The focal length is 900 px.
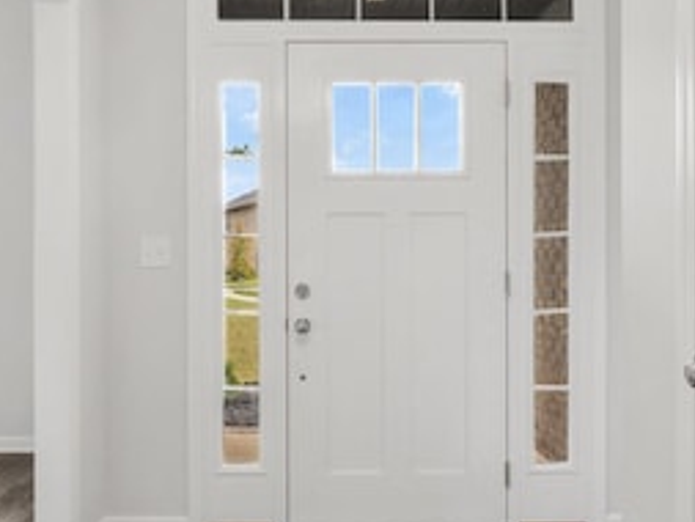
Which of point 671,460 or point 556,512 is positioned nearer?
point 671,460

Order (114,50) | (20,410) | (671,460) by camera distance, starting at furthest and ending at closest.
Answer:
1. (20,410)
2. (114,50)
3. (671,460)

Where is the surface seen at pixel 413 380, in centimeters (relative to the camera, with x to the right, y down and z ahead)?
(27, 49, 374)

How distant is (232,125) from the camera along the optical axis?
3.71 m

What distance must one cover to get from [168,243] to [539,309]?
1570 millimetres

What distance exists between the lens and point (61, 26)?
10.5ft

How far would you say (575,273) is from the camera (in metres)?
3.77

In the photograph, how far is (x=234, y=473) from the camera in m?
3.72

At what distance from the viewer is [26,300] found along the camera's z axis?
17.4 feet

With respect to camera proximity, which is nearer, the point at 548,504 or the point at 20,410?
the point at 548,504

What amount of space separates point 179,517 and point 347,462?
0.72 m

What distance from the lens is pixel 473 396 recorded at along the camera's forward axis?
375cm

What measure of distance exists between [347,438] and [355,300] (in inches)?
22.5

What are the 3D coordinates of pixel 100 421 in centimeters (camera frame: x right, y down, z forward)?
(-99, 64, 357)

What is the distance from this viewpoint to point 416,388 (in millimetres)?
3740

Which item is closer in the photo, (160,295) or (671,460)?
(671,460)

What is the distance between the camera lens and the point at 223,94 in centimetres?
370

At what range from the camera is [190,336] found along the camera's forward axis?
3.67m

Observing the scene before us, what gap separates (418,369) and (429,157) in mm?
880

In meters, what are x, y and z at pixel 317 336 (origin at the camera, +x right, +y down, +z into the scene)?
(-0.13, 0.31, 3.71)

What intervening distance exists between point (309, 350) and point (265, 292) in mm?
300

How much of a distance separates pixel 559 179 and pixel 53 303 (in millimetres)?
2087

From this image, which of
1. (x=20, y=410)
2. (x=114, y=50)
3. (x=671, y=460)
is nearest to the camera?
(x=671, y=460)
